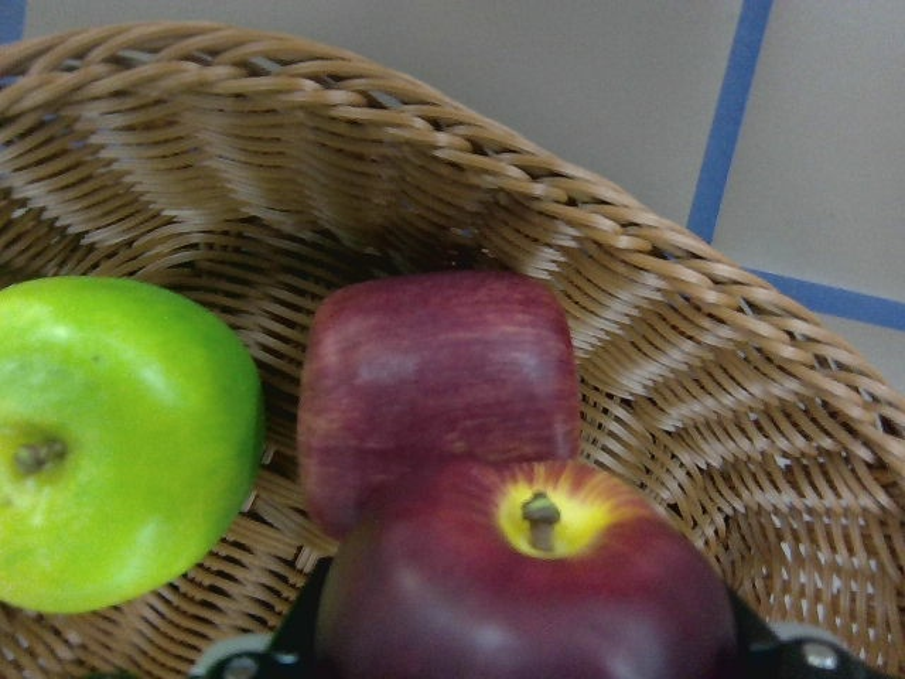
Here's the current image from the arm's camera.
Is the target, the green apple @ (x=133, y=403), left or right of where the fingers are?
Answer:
Left
